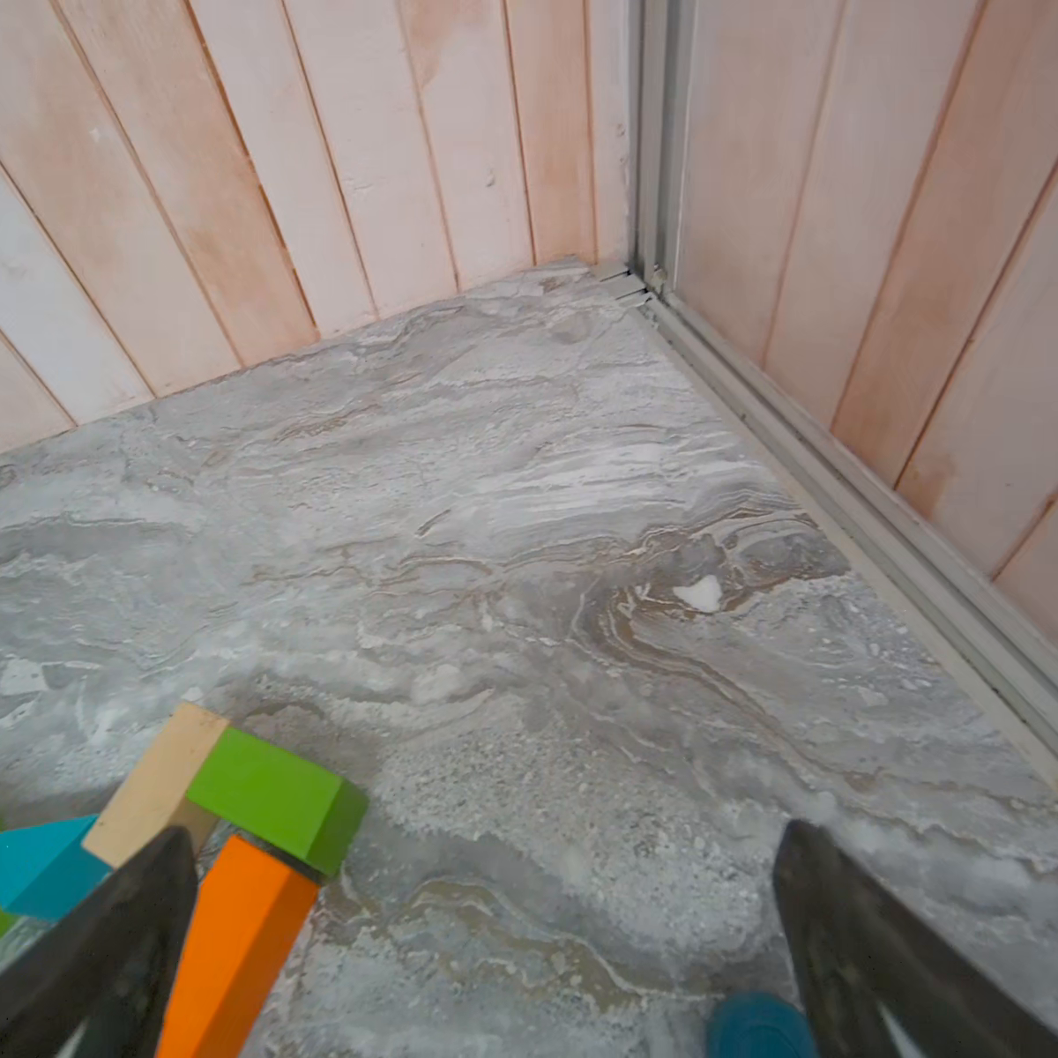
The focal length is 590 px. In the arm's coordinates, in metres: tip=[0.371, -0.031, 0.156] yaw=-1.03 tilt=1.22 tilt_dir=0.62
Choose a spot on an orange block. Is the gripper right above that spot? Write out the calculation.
Orange block: pixel (256, 897)
Going straight down, the gripper lands at: (574, 990)
Error right in the image ≈ -0.105 m
Error up in the image ≈ 0.023 m
Image right, in the arm's axes = (cos(yaw), sin(yaw)) = (cos(-1.03), sin(-1.03)) = (0.515, -0.857)
Image up, in the arm's axes = (-sin(yaw), cos(yaw)) = (0.857, 0.515)
Move = error right * image right + error up * image up = -0.105 * (0.515, -0.857) + 0.023 * (0.857, 0.515) = (-0.034, 0.102) m
Target = tip + move = (0.371, -0.031) + (-0.034, 0.102) = (0.337, 0.071) m
Distance to move = sqrt((-0.034)^2 + 0.102^2) = 0.108 m
Lined up (within 0.02 m)? 0.108 >= 0.02, so no
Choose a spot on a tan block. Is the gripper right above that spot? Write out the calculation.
Tan block: pixel (150, 806)
Going straight down, the gripper lands at: (574, 990)
Error right in the image ≈ -0.160 m
Error up in the image ≈ 0.053 m
Image right, in the arm's axes = (cos(yaw), sin(yaw)) = (cos(-1.03), sin(-1.03)) = (0.515, -0.857)
Image up, in the arm's axes = (-sin(yaw), cos(yaw)) = (0.857, 0.515)
Move = error right * image right + error up * image up = -0.160 * (0.515, -0.857) + 0.053 * (0.857, 0.515) = (-0.037, 0.164) m
Target = tip + move = (0.371, -0.031) + (-0.037, 0.164) = (0.334, 0.133) m
Distance to move = sqrt((-0.037)^2 + 0.164^2) = 0.168 m
Lined up (within 0.02 m)? 0.168 >= 0.02, so no
